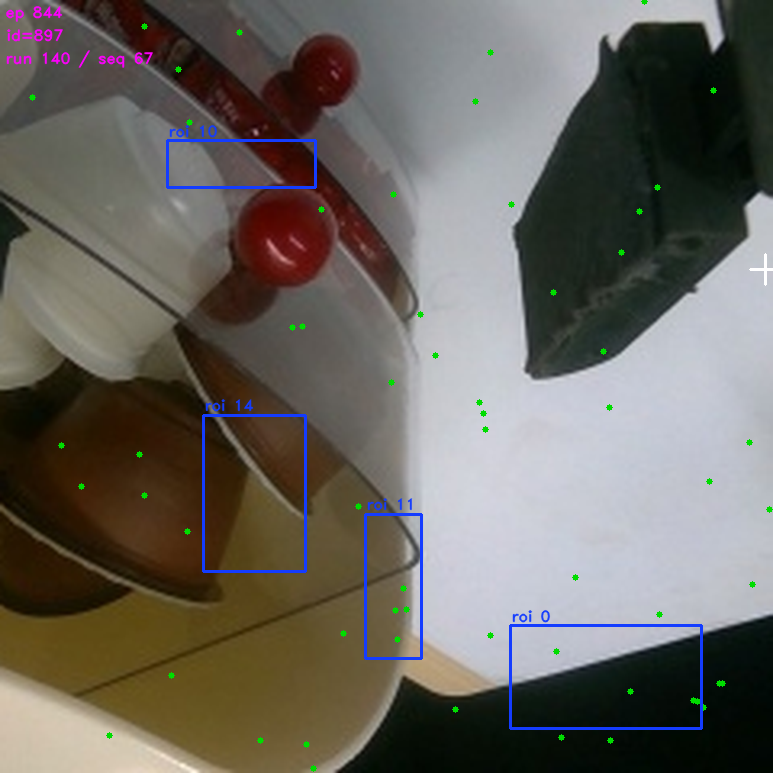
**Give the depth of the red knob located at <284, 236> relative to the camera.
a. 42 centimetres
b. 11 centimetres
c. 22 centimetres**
b

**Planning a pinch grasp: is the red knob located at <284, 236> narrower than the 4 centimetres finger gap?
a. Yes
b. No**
a

